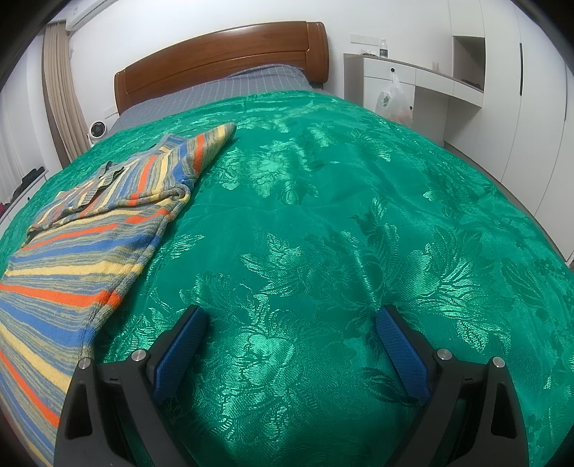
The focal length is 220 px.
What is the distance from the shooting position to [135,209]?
16.5 cm

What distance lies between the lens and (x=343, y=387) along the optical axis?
0.239 ft

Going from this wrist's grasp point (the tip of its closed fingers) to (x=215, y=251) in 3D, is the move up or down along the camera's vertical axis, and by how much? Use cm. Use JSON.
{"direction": "up", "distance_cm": 3.3}

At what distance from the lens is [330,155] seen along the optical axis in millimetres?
208

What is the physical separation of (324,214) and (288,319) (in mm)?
76

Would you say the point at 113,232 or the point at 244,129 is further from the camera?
the point at 244,129

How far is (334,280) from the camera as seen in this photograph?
0.352 ft

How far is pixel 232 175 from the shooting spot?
196mm

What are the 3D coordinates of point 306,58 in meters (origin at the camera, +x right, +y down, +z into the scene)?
(0.117, -1.396, 1.208)

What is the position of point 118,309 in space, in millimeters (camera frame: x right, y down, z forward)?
(-100, 38, 94)

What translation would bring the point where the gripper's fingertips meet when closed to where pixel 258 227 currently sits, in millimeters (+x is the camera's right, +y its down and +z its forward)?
(-22, -48, 11)

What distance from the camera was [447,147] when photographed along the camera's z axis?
1793 mm

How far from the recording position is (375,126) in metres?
0.27

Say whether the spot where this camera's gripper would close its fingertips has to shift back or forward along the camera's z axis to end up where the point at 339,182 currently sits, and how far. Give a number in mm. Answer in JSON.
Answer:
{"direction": "forward", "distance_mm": 42}

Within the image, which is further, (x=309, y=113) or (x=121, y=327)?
(x=309, y=113)

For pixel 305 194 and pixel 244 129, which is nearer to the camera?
pixel 305 194

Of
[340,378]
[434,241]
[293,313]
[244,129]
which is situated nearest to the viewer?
[340,378]

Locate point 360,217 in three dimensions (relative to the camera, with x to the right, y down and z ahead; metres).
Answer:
(0.045, -0.018, 0.138)

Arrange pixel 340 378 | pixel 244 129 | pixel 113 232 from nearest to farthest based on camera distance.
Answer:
pixel 340 378
pixel 113 232
pixel 244 129

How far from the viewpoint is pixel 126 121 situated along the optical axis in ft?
3.37

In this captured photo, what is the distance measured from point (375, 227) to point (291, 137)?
190 millimetres

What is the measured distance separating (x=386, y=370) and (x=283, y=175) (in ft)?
0.55

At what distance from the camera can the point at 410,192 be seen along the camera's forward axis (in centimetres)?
15.6

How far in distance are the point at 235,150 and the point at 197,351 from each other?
0.733 ft

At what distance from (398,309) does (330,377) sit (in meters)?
0.04

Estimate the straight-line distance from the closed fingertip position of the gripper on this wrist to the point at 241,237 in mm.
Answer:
52

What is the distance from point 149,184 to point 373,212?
222 mm
